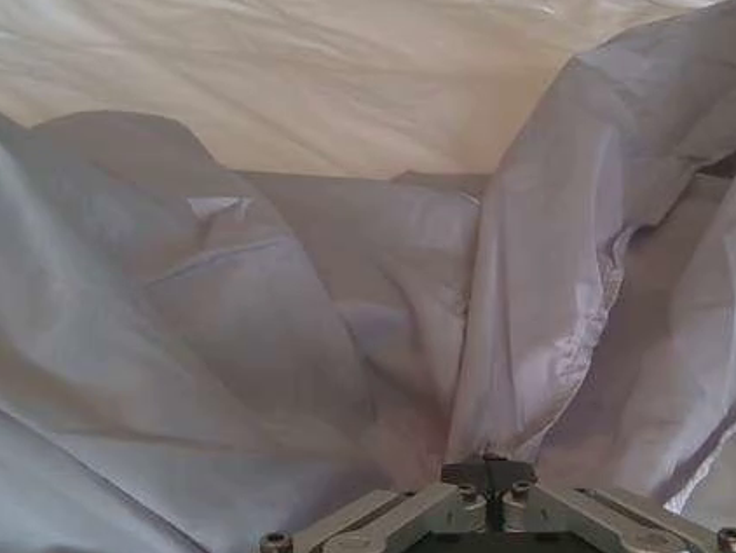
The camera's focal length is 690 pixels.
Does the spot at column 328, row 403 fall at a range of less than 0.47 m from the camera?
Yes
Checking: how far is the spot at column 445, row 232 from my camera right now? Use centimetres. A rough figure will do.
32 cm
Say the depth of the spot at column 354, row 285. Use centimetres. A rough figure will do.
28 cm
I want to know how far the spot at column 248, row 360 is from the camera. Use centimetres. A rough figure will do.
23 cm
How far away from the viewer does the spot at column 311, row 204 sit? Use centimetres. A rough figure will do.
32 cm
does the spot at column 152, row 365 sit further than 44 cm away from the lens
No
